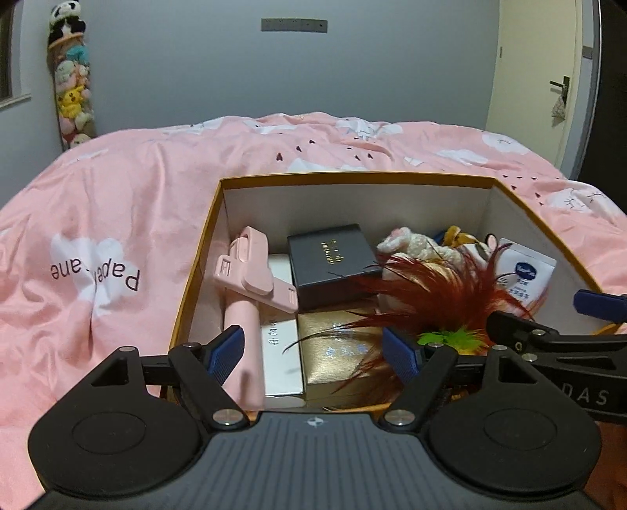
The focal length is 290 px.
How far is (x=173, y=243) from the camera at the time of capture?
0.30 meters

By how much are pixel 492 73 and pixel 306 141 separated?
2454 millimetres

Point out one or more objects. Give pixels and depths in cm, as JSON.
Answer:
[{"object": "pink bedspread", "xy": [118, 204], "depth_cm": 29.2}, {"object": "pink stand", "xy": [251, 275], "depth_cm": 21.8}, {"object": "gold carton", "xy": [340, 354], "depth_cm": 19.5}, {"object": "red feather toy", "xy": [435, 294], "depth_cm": 20.5}, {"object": "dark case", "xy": [331, 262], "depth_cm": 25.4}]

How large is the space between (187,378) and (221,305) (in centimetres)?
14.1

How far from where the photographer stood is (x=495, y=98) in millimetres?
1839

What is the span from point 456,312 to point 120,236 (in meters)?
0.33

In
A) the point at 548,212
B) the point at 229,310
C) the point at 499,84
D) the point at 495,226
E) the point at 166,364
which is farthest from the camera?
the point at 499,84

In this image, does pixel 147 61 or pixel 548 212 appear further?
pixel 147 61

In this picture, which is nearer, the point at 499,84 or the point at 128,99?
the point at 128,99

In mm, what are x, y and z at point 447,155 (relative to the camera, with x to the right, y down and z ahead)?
(352, -286, 681)

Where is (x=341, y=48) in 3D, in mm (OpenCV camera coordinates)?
(178, -1421, 1551)

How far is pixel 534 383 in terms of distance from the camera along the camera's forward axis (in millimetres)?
62

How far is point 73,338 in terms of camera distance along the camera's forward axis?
190 mm

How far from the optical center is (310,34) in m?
1.46

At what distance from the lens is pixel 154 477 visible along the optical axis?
37mm

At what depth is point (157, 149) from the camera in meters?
0.38

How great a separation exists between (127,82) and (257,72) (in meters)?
0.89

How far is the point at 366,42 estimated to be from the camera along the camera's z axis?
1544 mm
